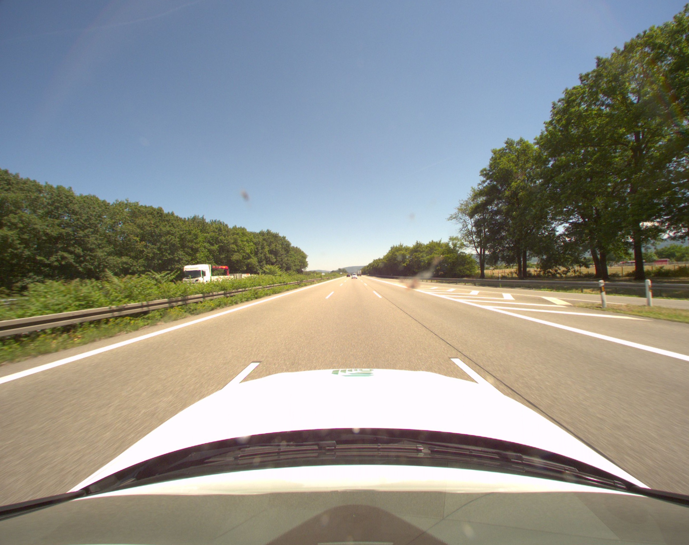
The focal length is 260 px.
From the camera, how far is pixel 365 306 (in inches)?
468

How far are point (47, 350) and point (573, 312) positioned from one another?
14.9 meters

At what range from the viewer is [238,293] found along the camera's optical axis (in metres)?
14.9

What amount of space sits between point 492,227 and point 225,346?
4059 centimetres

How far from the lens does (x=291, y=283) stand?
93.2ft

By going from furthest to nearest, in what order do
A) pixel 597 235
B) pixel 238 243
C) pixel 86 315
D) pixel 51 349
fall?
pixel 238 243 → pixel 597 235 → pixel 86 315 → pixel 51 349

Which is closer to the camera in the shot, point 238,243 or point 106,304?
point 106,304

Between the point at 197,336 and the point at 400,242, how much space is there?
7456 cm

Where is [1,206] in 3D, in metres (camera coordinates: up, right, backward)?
(9.13, -49.75, -36.91)

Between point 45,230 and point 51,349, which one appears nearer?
point 51,349

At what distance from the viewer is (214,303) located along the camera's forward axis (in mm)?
11803

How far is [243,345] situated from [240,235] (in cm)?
7989

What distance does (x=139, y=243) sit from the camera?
1954 inches

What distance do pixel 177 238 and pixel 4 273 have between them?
24.7 m

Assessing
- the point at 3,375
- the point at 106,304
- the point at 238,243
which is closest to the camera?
the point at 3,375

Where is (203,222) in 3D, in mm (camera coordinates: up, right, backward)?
(12602, -37933, -67213)

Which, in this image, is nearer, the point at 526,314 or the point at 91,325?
the point at 91,325

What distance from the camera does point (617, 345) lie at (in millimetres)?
5162

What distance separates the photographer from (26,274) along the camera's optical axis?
37641 mm

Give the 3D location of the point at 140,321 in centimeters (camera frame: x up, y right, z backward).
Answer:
(-152, -637, -785)

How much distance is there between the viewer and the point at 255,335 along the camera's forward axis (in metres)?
6.52

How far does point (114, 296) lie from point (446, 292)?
728 inches

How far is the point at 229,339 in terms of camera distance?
603cm
